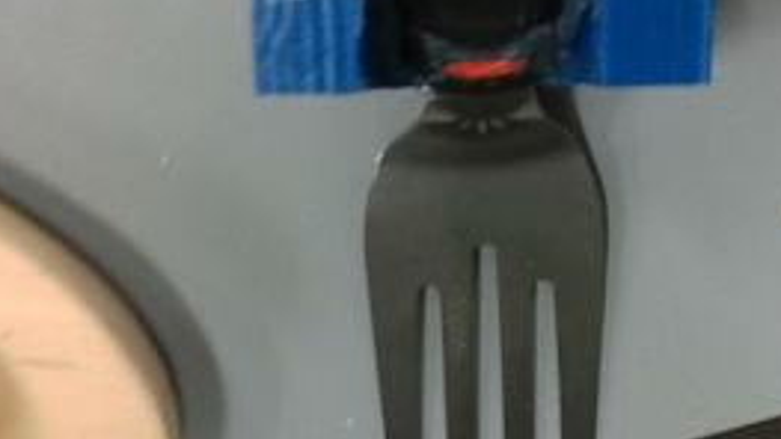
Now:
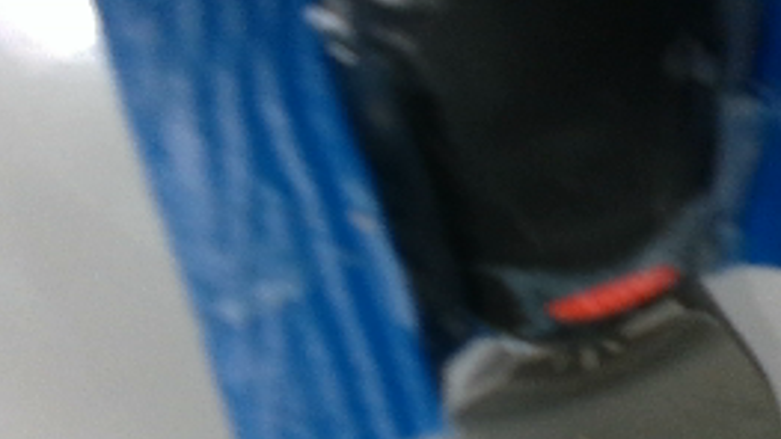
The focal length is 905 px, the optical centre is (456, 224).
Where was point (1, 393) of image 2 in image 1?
[136, 18]
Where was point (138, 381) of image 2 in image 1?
[229, 34]
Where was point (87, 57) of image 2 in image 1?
out of view
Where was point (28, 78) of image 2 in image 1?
out of view
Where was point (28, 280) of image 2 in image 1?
out of view
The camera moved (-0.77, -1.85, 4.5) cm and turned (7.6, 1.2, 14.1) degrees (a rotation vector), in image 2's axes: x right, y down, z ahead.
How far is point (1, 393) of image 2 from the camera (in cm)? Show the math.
In image 1: (136, 18)
Lens distortion: small
Without the rotation = (136, 18) rotated by (-7.6, -1.2, -14.1) degrees = (94, 224)
Parallax in y = 224 - 393 = -169 px
Pixels from centre = 224 - 224 = 0 px
Depth = (focal length * move down - pixels from centre * move ahead) / parallax = (905 * (-1.85) - 0 * 4.5) / (-169) = (-1674.25 - 0) / (-169) = -1674.25 / (-169) = 9.9 cm
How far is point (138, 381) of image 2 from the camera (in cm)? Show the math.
In image 1: (229, 34)
Lens distortion: small
Without the rotation = (229, 34) rotated by (-7.6, -1.2, -14.1) degrees = (188, 217)
Parallax in y = 217 - 381 = -164 px
Pixels from centre = 217 - 224 = -7 px
Depth = (focal length * move down - pixels from centre * move ahead) / parallax = (905 * (-1.85) - (-7) * 4.5) / (-164) = (-1674.25 - (-31.5)) / (-164) = -1642.75 / (-164) = 10.0 cm
